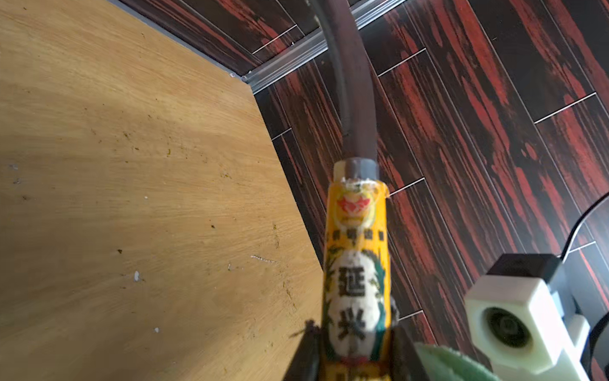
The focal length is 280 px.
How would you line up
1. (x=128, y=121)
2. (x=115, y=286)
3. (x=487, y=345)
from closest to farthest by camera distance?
(x=487, y=345) < (x=115, y=286) < (x=128, y=121)

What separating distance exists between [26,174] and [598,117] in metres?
0.757

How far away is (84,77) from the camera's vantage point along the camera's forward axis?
307 mm

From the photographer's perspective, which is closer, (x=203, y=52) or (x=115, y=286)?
(x=115, y=286)

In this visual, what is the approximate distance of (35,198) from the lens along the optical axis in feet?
0.768

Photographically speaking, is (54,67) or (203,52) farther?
(203,52)

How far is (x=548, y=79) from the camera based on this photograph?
1.516ft

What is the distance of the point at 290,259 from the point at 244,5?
40.6cm

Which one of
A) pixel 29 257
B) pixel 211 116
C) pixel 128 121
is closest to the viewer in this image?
pixel 29 257

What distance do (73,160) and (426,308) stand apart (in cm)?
57.2

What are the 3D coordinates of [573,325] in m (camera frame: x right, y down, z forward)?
(0.126, 0.060, 0.118)

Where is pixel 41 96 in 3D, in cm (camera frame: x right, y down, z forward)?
(-20.9, -7.2, 26.6)

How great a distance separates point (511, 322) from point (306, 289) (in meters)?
0.413

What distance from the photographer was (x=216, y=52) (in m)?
0.552

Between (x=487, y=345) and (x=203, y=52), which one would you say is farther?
(x=203, y=52)

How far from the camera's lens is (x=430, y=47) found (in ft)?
1.776

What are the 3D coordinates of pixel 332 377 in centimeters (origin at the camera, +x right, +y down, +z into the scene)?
(0.7, 3.9, 6.6)

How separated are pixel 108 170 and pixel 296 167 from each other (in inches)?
15.62

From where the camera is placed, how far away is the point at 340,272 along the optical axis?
0.227 ft

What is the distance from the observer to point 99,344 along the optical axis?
9.02 inches

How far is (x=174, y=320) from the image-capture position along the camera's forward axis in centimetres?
28.1

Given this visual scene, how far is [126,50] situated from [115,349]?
0.995ft

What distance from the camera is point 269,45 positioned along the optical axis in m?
0.596
